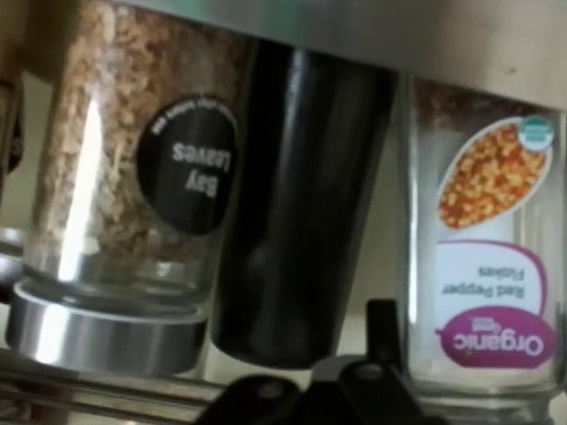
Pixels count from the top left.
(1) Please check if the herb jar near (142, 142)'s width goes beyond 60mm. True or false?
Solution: False
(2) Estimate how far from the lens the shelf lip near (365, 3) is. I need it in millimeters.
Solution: The depth is 136mm.
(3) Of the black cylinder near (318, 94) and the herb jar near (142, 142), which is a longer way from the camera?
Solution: The black cylinder is more distant.
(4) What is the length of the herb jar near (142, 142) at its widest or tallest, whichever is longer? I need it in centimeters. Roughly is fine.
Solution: 8cm or so.
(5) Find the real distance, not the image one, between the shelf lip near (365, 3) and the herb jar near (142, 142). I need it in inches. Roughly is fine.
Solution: 2in
